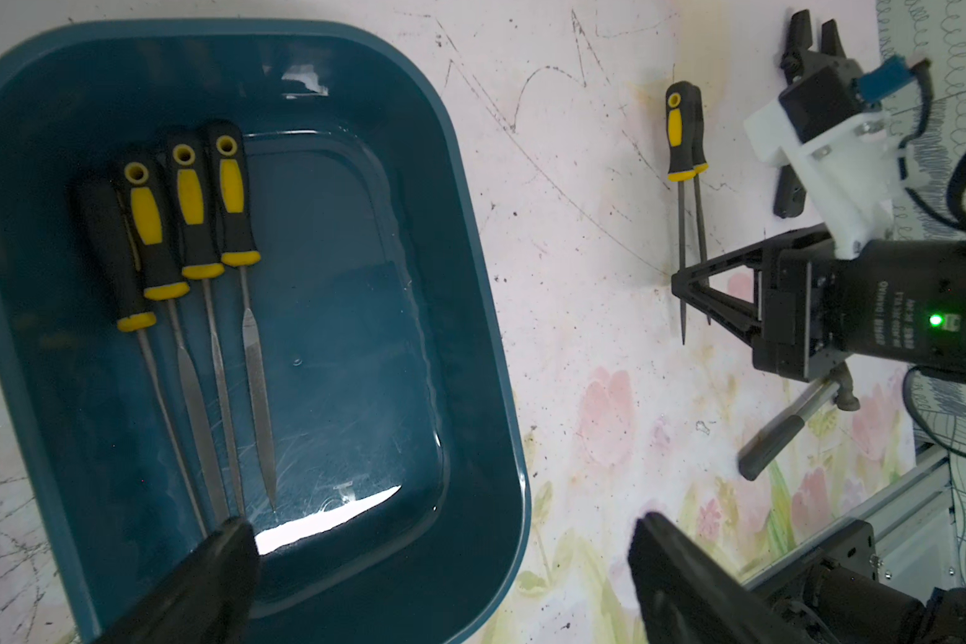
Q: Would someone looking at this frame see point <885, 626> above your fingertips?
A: no
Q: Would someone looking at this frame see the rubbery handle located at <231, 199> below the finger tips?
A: no
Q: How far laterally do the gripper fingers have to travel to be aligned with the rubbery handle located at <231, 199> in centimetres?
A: 9.8 to the left
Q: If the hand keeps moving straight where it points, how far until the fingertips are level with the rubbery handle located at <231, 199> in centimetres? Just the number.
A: 13.0
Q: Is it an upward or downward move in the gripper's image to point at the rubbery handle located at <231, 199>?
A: up
